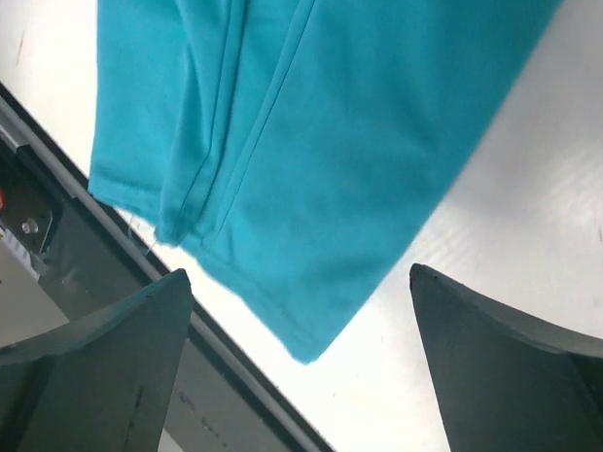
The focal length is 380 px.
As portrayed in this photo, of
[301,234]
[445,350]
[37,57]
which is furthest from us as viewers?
[37,57]

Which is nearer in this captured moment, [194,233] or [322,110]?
[322,110]

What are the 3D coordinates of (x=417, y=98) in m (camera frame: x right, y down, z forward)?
(0.050, -0.054, 0.161)

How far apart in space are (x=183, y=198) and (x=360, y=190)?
0.375 feet

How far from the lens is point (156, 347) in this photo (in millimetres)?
113

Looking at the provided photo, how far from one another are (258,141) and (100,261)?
20.6cm

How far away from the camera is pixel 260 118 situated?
7.82 inches

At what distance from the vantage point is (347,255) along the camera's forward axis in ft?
0.69

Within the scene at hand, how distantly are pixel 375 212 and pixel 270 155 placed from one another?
6.3 cm

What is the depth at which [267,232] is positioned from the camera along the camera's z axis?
0.23 metres

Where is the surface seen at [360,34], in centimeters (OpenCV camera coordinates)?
(2.5, -8.2, 16.3)

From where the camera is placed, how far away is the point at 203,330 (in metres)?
0.30

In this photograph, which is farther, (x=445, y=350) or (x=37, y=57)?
(x=37, y=57)

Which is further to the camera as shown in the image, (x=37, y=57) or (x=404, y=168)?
(x=37, y=57)

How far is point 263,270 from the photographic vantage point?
0.24 meters

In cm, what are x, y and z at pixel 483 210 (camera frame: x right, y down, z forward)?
(8.4, -0.7, 17.4)

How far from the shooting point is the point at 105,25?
0.23m

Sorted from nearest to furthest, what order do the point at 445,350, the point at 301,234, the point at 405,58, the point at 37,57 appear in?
1. the point at 445,350
2. the point at 405,58
3. the point at 301,234
4. the point at 37,57

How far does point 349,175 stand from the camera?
188mm

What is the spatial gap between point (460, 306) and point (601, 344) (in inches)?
1.34

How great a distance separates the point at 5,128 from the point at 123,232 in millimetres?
140

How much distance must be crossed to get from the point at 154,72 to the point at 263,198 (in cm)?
10.2

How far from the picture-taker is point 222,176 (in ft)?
0.76
